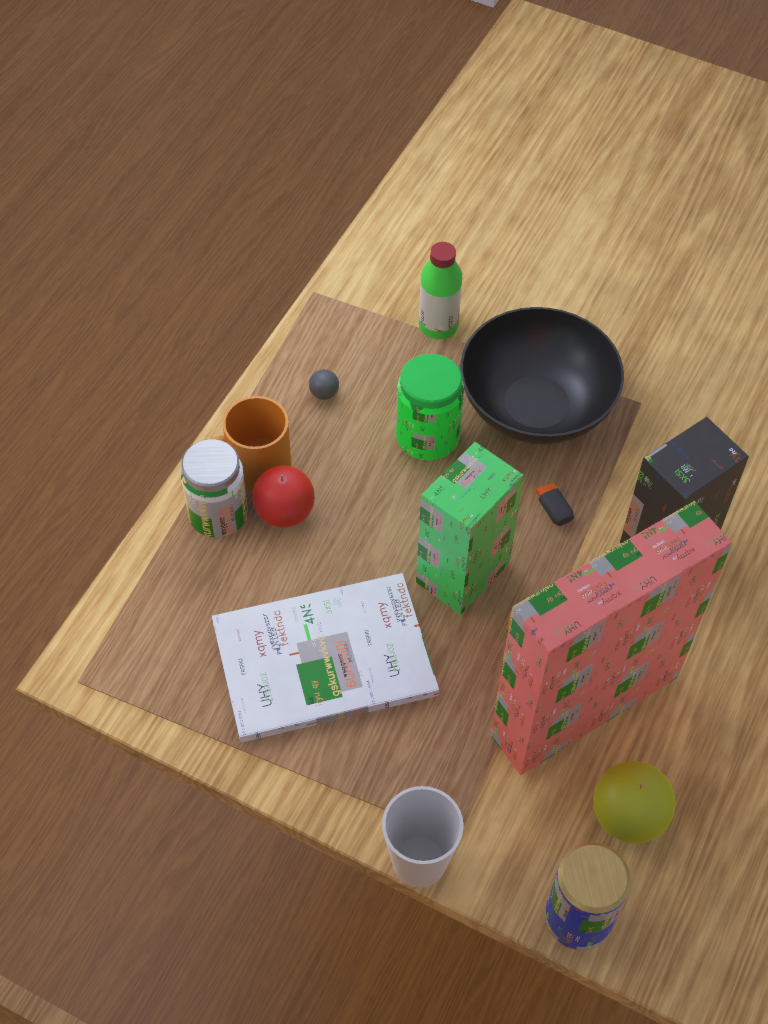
Kindly provide the distance between the box located at [605, 636] and the jar located at [214, 488].
A: 1.6 ft
B: 0.5 ft
C: 0.9 ft
A
Estimate the real-world distance between point [16, 509] and point [618, 781].
A: 16.4 ft
B: 9.0 ft
C: 4.9 ft
C
How far does the jar located at [214, 488] lie from the point of view of this shot?
A: 7.8 ft
B: 5.2 ft
B
Which is farther away in this picture, the box located at [605, 636] or point [496, 574]?
A: the box located at [605, 636]
B: point [496, 574]
B
In this picture, how far from the camera is point [16, 509]?
A: 8.6 ft
B: 14.5 ft
C: 24.4 ft
A
the depth at point [618, 781]?
A: 29.3 ft
B: 8.6 ft
C: 15.9 ft
D: 4.7 ft
D
